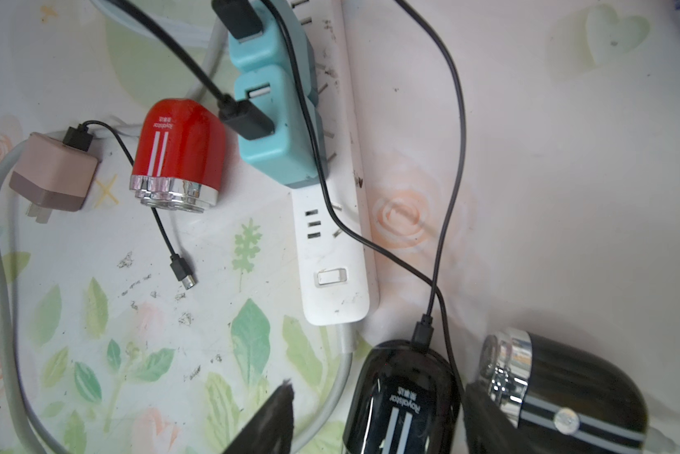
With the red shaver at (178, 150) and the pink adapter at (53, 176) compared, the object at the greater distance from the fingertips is the pink adapter.
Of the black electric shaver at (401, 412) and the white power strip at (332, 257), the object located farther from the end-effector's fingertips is the white power strip.
